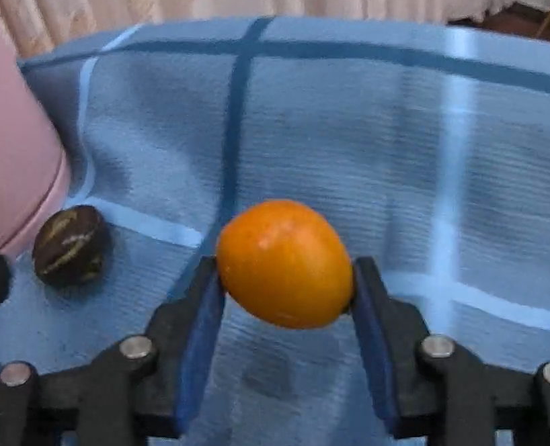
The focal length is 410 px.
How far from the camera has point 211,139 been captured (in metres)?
0.197

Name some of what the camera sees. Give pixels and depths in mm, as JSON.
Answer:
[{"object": "orange fruit", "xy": [286, 264], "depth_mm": 102}, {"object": "blue checked cloth", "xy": [464, 163], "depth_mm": 155}, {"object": "brown fruit", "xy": [70, 245], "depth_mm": 165}]

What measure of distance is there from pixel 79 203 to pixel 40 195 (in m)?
0.024

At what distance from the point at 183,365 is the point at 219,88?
15.0 centimetres

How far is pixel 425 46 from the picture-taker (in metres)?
0.162

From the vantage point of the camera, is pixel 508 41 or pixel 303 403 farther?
pixel 508 41

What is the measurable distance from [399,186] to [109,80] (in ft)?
0.552

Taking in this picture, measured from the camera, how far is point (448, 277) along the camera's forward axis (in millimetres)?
144

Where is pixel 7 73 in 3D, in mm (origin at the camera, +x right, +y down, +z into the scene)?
(-148, -76, 179)

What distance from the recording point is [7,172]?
7.16 inches

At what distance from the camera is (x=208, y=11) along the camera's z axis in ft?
3.151

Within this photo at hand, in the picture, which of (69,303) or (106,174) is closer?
(69,303)

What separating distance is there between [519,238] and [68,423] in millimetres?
166

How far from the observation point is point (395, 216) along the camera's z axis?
169 millimetres

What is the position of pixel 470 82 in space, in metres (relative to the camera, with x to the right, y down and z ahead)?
(0.082, -0.057, 0.151)

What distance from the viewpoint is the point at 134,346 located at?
3.09 inches

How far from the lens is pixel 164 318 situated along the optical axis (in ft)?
0.296

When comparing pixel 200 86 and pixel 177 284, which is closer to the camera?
pixel 177 284
